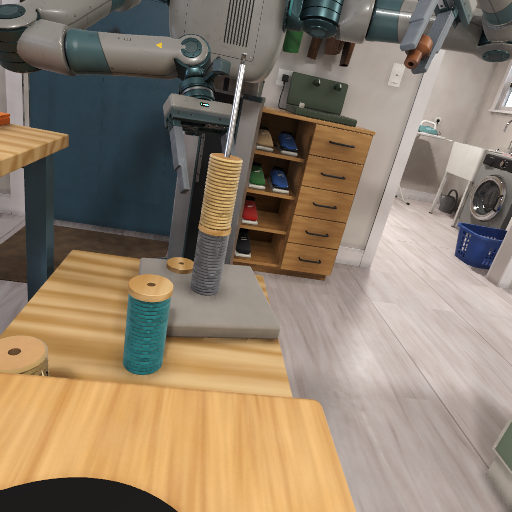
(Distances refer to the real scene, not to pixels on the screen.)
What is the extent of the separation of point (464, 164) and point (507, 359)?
9.767 ft

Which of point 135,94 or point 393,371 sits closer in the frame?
point 393,371

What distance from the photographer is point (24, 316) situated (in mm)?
632

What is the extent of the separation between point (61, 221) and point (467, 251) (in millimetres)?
3016

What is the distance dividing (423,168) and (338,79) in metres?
3.61

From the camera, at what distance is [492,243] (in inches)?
120.46

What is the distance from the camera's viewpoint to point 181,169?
2.285 ft

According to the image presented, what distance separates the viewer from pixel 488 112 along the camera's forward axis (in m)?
4.88

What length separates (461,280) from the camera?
2834 millimetres

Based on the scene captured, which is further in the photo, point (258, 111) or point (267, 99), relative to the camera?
point (267, 99)

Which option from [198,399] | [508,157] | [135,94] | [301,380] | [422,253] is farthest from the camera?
[508,157]

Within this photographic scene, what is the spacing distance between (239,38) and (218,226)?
0.58 metres

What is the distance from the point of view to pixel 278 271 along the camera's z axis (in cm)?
229.3

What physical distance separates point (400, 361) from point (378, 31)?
1.31m

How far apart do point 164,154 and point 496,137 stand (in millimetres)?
4249

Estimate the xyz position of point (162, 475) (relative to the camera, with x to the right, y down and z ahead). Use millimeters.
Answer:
(-55, 128, 229)

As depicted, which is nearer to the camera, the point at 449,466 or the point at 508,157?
the point at 449,466

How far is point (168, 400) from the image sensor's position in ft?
0.93

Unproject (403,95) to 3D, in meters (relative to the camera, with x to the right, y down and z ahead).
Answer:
(0.850, -0.925, 2.259)

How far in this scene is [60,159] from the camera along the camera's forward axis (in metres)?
2.22

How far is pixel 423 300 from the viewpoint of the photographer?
7.792ft

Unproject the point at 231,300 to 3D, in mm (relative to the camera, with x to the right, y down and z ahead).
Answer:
(-47, 85, 751)

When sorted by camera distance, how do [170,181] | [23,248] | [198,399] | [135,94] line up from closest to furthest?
[198,399]
[23,248]
[135,94]
[170,181]
